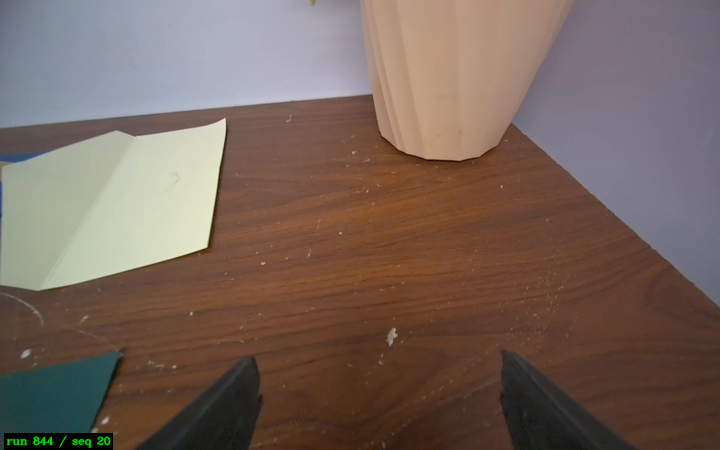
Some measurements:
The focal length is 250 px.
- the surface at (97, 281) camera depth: 7.8 inches.
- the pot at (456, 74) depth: 9.1 inches.
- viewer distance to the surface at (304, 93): 16.2 inches.
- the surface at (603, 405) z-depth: 5.8 inches.
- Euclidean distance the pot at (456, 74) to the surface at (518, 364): 9.0 inches.
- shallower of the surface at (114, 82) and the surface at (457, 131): The surface at (457, 131).
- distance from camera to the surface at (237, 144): 14.3 inches.
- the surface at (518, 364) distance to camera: 3.3 inches.
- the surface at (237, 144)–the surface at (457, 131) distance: 11.8 inches.
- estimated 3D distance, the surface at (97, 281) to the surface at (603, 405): 14.3 inches.
